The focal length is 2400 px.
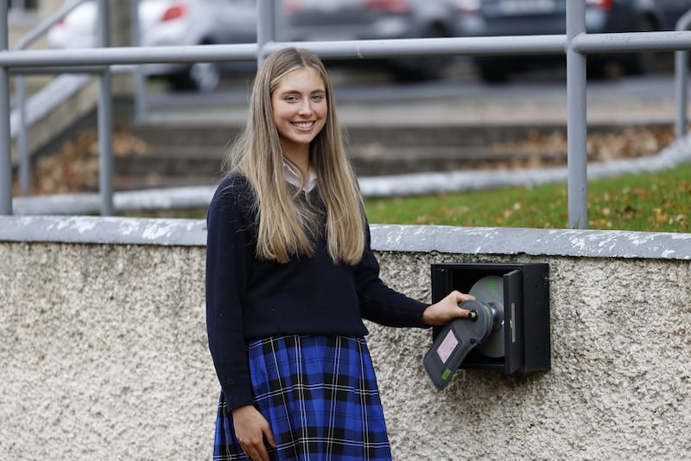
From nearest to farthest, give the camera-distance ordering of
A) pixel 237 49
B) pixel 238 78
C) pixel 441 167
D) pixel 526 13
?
pixel 237 49 → pixel 441 167 → pixel 526 13 → pixel 238 78

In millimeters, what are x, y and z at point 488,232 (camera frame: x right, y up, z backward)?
(412, -5, -6906)

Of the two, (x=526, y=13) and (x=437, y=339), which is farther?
(x=526, y=13)

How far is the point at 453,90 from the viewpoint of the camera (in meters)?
29.5

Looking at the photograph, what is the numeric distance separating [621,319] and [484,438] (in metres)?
0.68

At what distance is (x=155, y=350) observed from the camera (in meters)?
7.91

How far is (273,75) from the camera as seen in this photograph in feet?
20.4

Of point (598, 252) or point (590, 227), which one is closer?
point (598, 252)

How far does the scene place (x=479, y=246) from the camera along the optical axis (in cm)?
685

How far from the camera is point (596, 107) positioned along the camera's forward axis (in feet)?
75.7

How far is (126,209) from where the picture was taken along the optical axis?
13.8m

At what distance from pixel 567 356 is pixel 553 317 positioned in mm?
115

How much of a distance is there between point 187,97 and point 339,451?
2451 cm

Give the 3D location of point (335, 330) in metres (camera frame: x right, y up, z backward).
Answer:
(-0.03, -0.26, -6.14)

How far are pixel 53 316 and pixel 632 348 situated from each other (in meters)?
2.51

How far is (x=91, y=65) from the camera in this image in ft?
28.2

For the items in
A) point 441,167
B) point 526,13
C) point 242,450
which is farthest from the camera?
point 526,13

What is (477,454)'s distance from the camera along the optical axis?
7.03 m

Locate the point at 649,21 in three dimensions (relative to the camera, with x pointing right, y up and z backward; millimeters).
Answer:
(3474, 2392, -27437)

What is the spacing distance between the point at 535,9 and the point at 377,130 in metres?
7.24

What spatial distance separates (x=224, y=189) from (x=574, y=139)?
1261 millimetres

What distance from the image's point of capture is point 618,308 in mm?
6520

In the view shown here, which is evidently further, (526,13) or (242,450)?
(526,13)
